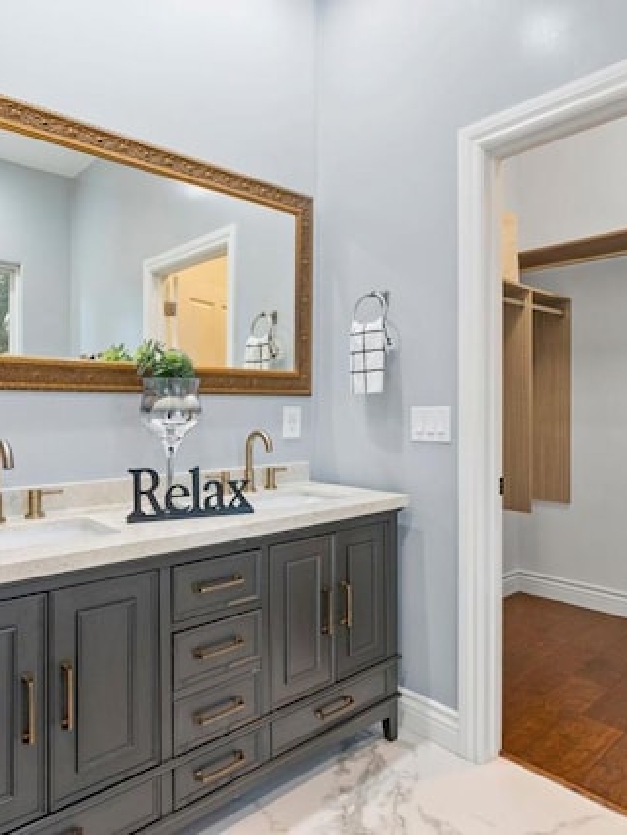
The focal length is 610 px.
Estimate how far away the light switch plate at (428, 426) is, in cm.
223.0
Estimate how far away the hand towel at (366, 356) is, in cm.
233.5
